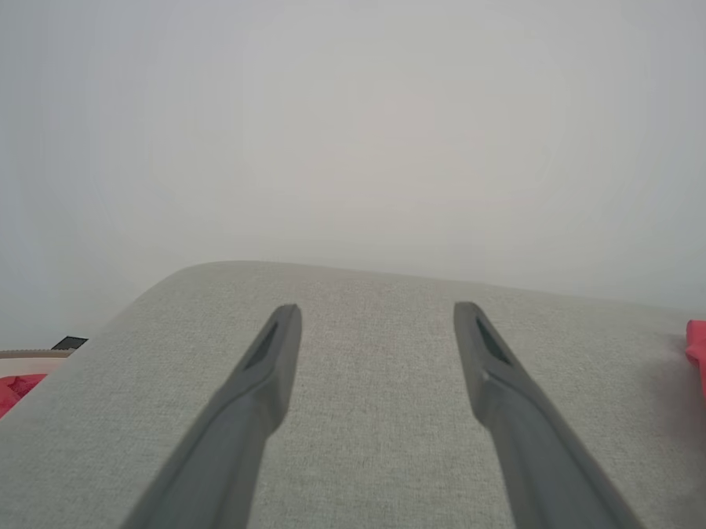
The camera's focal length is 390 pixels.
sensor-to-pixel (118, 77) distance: 0.57 m
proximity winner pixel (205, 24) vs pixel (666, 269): pixel (205, 24)
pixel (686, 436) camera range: 0.26 m
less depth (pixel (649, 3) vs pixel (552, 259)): pixel (649, 3)
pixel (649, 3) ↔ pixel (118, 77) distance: 0.75 m
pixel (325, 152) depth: 0.59 m
